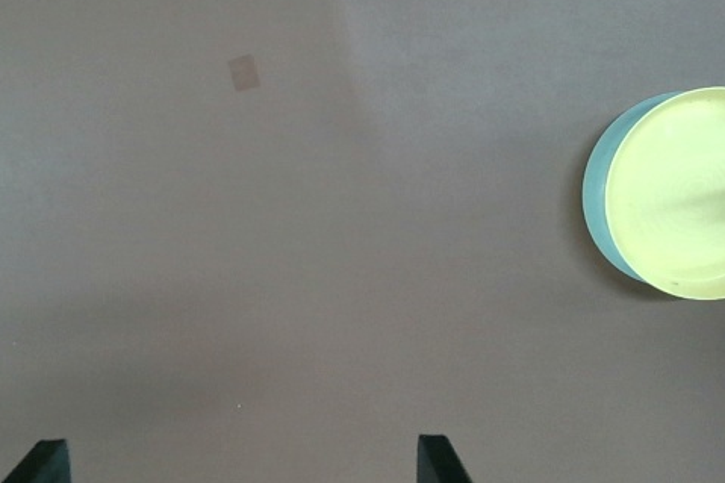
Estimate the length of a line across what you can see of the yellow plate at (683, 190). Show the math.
True size ≈ 18.3 cm
Edges: (684, 93), (684, 296)
Apparent size = 296 − 93 = 203 px
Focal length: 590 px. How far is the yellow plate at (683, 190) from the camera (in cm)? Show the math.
Distance = focal length × true size ÷ apparent size = 590 × 18.3 ÷ 203 = 53.2 cm
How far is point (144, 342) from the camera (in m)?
0.57
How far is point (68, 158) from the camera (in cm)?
55.4
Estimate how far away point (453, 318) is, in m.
0.56
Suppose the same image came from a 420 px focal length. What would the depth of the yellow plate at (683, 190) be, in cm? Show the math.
Distance = focal length × true size ÷ apparent size = 420 × 18.3 ÷ 203 = 37.9 cm
